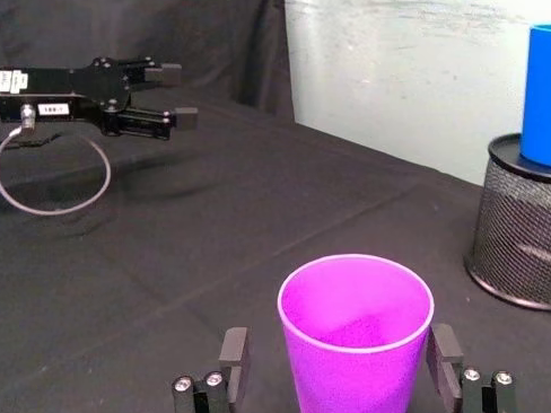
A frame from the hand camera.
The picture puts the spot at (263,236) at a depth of 39 centimeters.
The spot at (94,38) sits 79 centimeters from the camera.
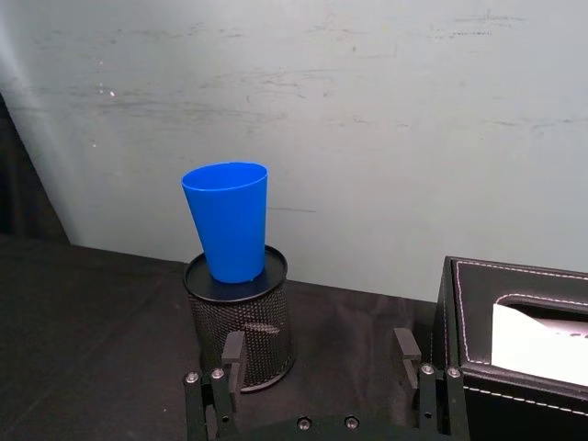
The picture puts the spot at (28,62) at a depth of 77 centimeters.
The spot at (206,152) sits 74 centimeters from the camera.
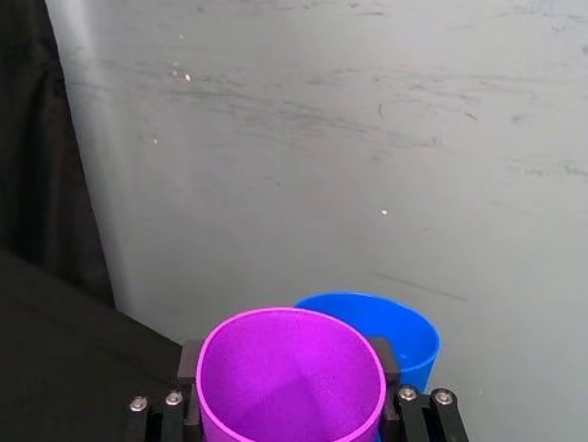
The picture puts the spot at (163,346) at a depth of 47 centimeters.
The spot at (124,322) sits 51 centimeters from the camera.
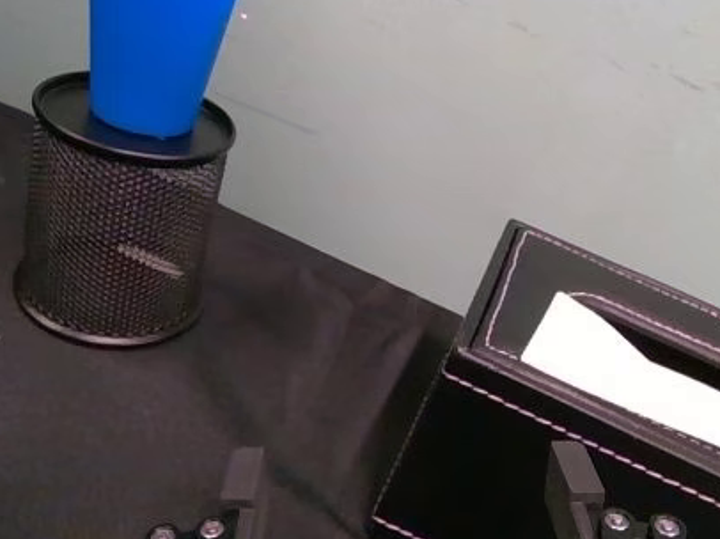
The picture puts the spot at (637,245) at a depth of 69 centimeters.
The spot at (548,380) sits 22 centimeters from the camera.
